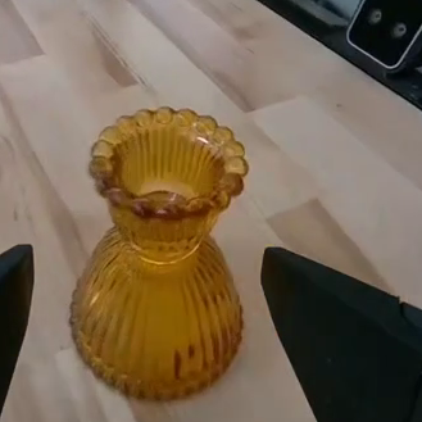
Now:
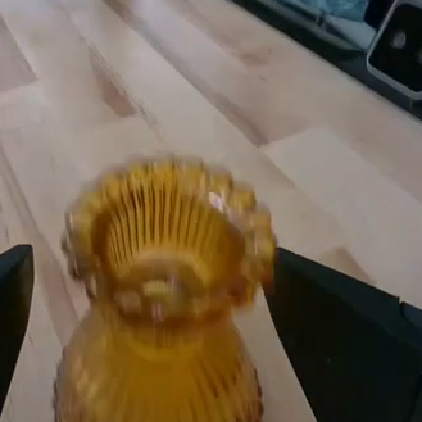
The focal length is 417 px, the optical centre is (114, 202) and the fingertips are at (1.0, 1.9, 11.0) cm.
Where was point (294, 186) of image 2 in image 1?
[278, 149]
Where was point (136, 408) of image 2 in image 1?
[143, 310]
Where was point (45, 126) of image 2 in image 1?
[53, 94]
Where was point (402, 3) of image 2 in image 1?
out of view
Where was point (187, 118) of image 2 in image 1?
[183, 87]
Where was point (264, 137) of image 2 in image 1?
[252, 104]
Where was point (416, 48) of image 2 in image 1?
[389, 24]
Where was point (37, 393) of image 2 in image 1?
[55, 314]
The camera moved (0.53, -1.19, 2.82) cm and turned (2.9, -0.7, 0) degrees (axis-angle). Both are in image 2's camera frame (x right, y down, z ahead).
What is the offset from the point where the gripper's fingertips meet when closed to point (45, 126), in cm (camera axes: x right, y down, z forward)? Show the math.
Match in image 1: (53, 94)
Lens distortion: small
Without the rotation = (53, 94) rotated by (-2.9, 0.7, 0) degrees = (59, 116)
Shift in x = 59 - 45 = 14 px
Pixels from centre = 59 - 114 = -55 px
Depth = (focal length · move right - pixels from centre · move ahead) / shift = (417 · 0.53 - (-55) · 2.82) / 14 = (221.01 - (-155.1)) / 14 = 376.11 / 14 = 26.9 cm
Right of the camera = (x - centre x) · depth / focal length = (45 - 114) · 26.9 / 417 = -4.5 cm
Down from the camera = (y - centre y) · depth / focal length = (126 - 202) · 26.9 / 417 = -4.9 cm
From the fingertips = (right, down, depth) - fingertips = (-4.5, -4.9, 26.9) - (1.0, 1.9, 11.0) = (-5.5, -6.8, 15.9) cm
Would the fingertips close on that exact spot? no
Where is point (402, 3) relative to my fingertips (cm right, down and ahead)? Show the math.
Match in image 1: out of view, so can't triangulate
Estimated depth ≈ 23.2 cm
Right of the camera ≈ 16.3 cm
Down from the camera ≈ -11.3 cm
From the fingertips = (right, down, depth) - fingertips = (16.3, -11.3, 23.2) - (1.0, 1.9, 11.0) = (15.3, -13.2, 12.2) cm
Would the fingertips close on that exact spot? no
